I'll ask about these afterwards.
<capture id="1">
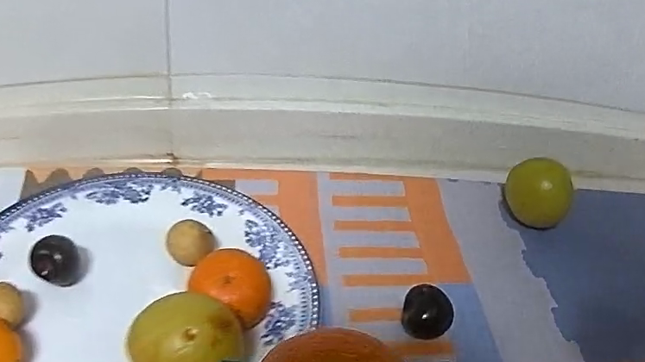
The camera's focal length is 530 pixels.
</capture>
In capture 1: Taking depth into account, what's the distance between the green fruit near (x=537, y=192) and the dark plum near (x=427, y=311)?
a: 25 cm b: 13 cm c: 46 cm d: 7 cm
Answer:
b
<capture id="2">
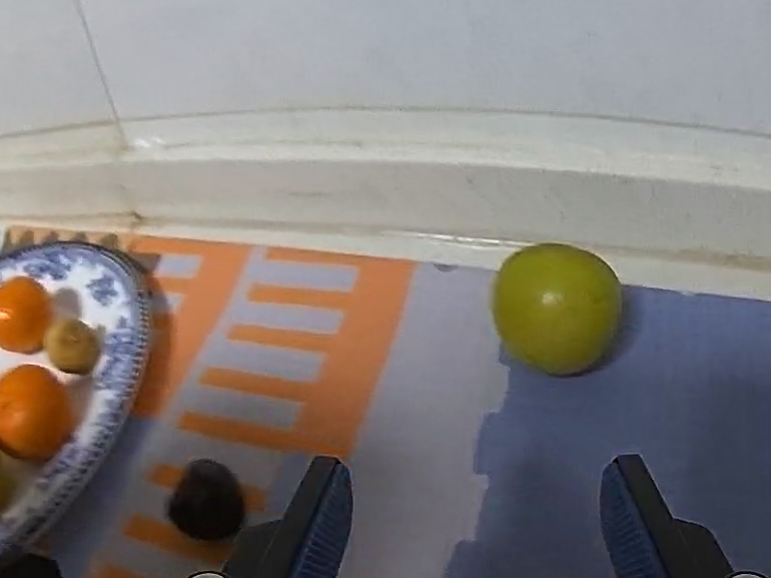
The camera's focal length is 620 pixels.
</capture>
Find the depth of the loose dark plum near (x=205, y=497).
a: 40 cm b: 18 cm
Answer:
b
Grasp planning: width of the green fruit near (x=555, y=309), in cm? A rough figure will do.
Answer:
5 cm
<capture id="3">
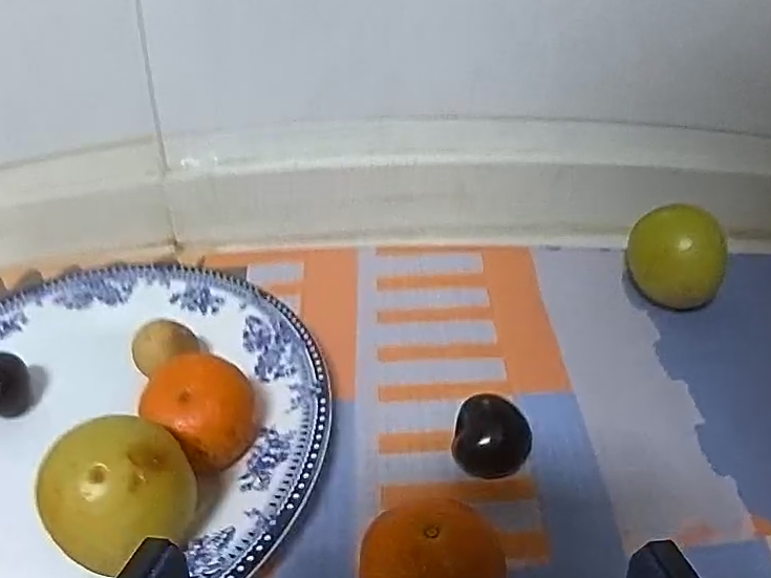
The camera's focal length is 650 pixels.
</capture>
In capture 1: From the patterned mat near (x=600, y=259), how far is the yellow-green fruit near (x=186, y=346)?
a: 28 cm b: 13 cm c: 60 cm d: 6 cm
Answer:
a
